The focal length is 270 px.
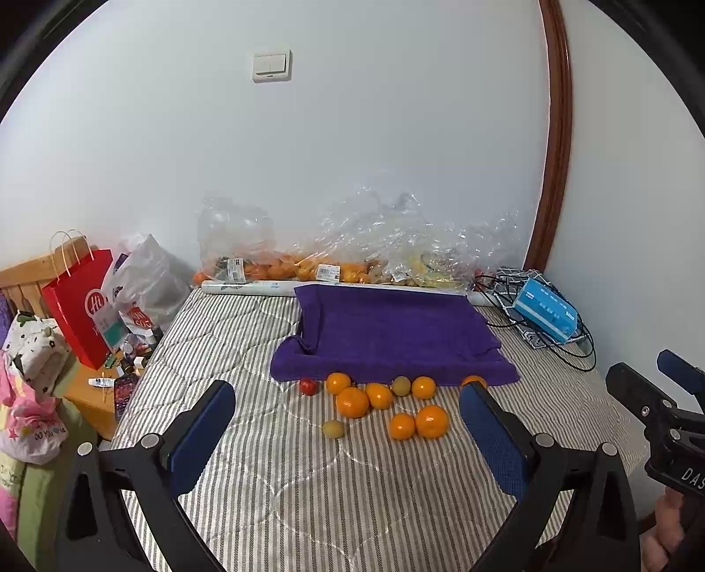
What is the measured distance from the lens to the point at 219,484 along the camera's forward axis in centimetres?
23.0

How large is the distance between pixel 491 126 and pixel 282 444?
81.6 cm

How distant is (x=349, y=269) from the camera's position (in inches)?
23.78

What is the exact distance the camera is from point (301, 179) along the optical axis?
581 millimetres

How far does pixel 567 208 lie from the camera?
0.562 meters

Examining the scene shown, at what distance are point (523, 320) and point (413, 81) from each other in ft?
2.007

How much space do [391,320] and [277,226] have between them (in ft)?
1.187

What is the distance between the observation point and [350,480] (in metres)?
0.256

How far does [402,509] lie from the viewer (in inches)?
8.91

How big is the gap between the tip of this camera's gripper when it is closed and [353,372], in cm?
25.1

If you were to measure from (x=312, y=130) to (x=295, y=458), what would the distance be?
24.60 inches

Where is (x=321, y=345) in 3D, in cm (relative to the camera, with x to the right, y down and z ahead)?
(-4.1, 6.6, 43.9)

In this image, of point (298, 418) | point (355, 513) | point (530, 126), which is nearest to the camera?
point (355, 513)

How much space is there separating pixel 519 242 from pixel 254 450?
86.9cm

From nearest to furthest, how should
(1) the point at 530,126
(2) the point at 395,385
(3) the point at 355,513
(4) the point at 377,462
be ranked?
(3) the point at 355,513 → (4) the point at 377,462 → (2) the point at 395,385 → (1) the point at 530,126

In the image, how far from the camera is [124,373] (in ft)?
1.685

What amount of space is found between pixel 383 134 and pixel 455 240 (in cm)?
30.0

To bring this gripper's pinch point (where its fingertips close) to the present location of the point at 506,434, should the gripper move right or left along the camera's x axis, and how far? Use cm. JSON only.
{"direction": "right", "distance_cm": 5.2}

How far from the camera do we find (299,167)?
564 millimetres

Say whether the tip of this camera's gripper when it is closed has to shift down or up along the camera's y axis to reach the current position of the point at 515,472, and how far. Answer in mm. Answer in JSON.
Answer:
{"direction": "down", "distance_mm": 17}

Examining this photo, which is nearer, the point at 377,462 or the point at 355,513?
the point at 355,513

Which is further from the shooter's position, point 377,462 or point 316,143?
point 316,143

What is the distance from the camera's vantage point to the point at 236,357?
1.341ft

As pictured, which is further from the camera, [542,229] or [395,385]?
[542,229]

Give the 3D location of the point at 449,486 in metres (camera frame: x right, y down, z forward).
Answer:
(0.120, 0.211, 0.247)

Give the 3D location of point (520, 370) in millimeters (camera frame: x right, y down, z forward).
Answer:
(315, 119, 407)

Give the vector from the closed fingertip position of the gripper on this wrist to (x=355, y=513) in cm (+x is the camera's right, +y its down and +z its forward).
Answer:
(1.0, 18.3, 9.1)
